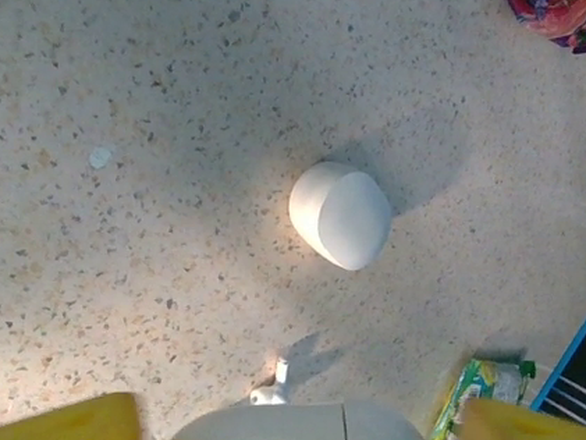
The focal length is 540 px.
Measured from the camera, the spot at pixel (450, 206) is 36 centimetres away.
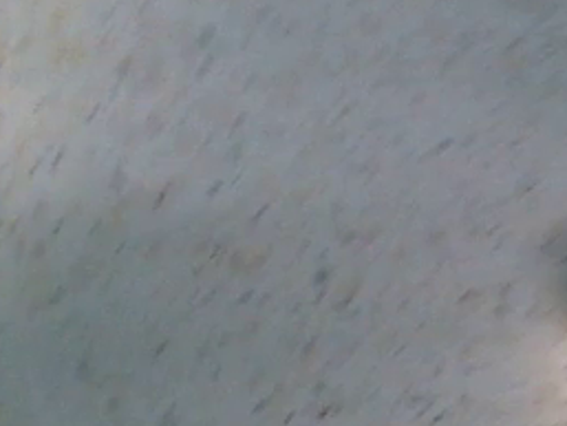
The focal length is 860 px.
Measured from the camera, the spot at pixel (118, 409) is 22 centimetres away.
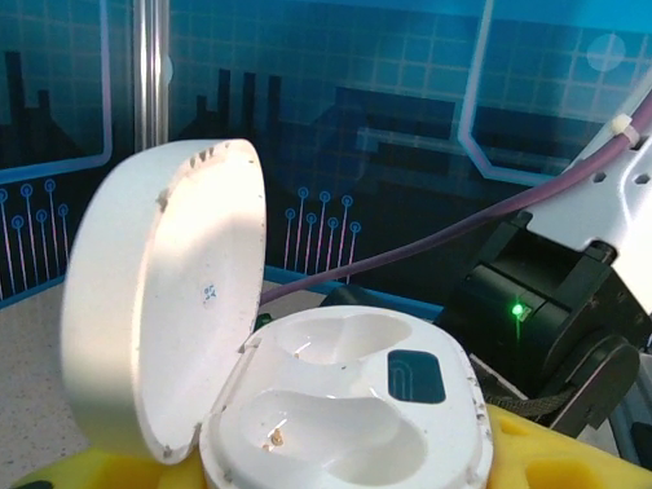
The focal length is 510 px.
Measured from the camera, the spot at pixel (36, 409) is 46 centimetres away.
